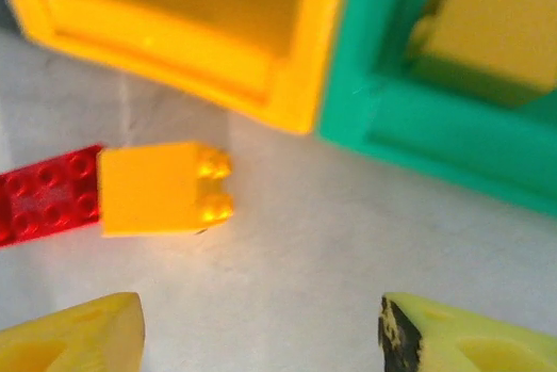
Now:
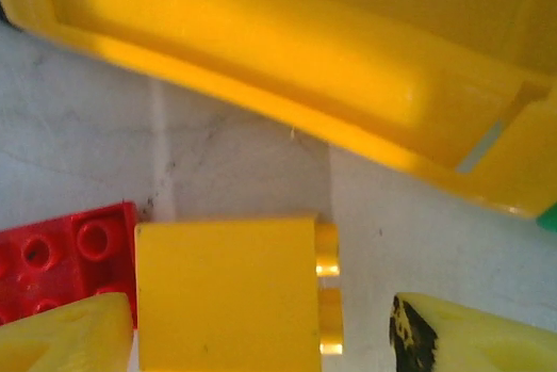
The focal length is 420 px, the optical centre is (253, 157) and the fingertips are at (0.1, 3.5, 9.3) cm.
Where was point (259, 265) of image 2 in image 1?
[164, 169]
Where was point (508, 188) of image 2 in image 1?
[287, 119]
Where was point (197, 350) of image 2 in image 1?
[131, 219]
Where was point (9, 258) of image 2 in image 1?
[29, 181]
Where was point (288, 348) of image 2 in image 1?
[179, 213]
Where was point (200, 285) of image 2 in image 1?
[133, 182]
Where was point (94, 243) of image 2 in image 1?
[78, 168]
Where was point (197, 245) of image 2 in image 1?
[131, 160]
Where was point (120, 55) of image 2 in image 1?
[95, 56]
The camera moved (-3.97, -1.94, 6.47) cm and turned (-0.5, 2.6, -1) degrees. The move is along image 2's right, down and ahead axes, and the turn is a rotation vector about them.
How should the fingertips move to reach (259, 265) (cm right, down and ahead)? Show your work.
Match in image 1: (164, 169)
Lens distortion: small
With the camera's turn undone = (164, 169) rotated by (0.5, -2.6, 1) degrees = (144, 164)
Shift in x = 144 - 259 = -115 px
Pixels from centre = 144 - 253 = -109 px
Depth = (focal length × move right - pixels from centre × move ahead) / shift = (420 × (-3.97) - (-109) × 6.47) / (-115) = (-1667.4 - (-705.23)) / (-115) = -962.17 / (-115) = 8.4 cm
Right of the camera = (x - centre x) × depth / focal length = (259 - 253) × 8.4 / 420 = 0.1 cm
Down from the camera = (y - centre y) × depth / focal length = (265 - 157) × 8.4 / 420 = 2.2 cm
Offset = (right, down, depth) - fingertips = (0.1, 2.2, 8.4) - (0.1, 3.5, 9.3) = (0.0, -1.3, -0.9) cm
Between the fingers? maybe
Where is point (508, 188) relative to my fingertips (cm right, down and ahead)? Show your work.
Match in image 1: (287, 119)
Lens distortion: small
With the camera's turn undone = (287, 119) rotated by (0.5, -2.6, 1) degrees = (269, 116)
Shift in x = 269 - 508 = -239 px
Pixels from centre = 269 - 253 = 16 px
Depth = (focal length × move right - pixels from centre × move ahead) / shift = (420 × (-3.97) - 16 × 6.47) / (-239) = (-1667.4 - 103.52) / (-239) = -1770.92 / (-239) = 7.4 cm
Right of the camera = (x - centre x) × depth / focal length = (508 - 253) × 7.4 / 420 = 4.5 cm
Down from the camera = (y - centre y) × depth / focal length = (188 - 157) × 7.4 / 420 = 0.5 cm
Offset = (right, down, depth) - fingertips = (4.5, 0.5, 7.4) - (0.1, 3.5, 9.3) = (4.4, -3.0, -1.9) cm
Between the fingers? no
